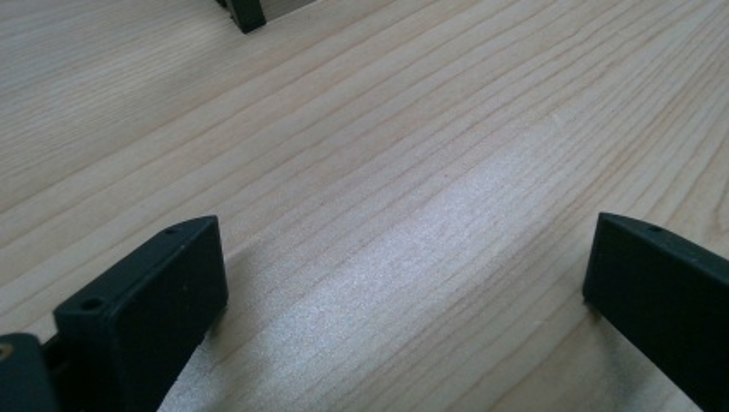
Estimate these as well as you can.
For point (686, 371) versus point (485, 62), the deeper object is point (485, 62).
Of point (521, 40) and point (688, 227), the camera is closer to point (688, 227).
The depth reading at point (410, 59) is 18 cm.
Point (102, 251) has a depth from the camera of 14 cm.
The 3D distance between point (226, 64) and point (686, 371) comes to 19 cm.
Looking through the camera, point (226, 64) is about 18 cm away.
